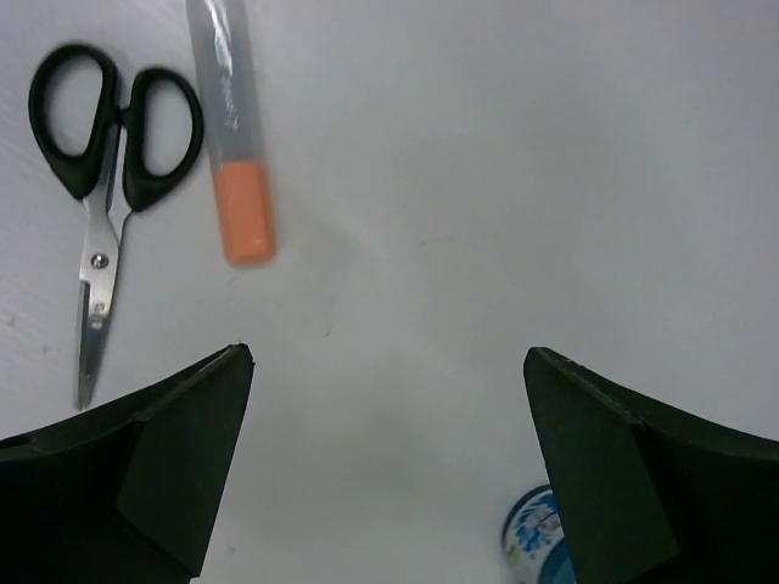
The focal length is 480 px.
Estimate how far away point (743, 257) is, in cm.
32.6
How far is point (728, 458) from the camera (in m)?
0.061
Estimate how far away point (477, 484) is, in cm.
30.0
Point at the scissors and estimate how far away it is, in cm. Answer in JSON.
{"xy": [85, 173], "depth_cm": 19.6}
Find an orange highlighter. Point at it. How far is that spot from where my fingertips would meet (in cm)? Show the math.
Where the fingertips would meet: pixel (385, 357), depth: about 14.9 cm
Orange highlighter: pixel (220, 35), depth: about 20.6 cm
Forward = object depth - fingertip depth = 20.6 - 14.9 = 5.7 cm
Right of the fingertips: about -7.1 cm
Down from the fingertips: about -13.1 cm
Distance = sqrt(forward^2 + right^2 + down^2) = sqrt(5.7^2 + (-7.1)^2 + (-13.1)^2) = 16.0 cm
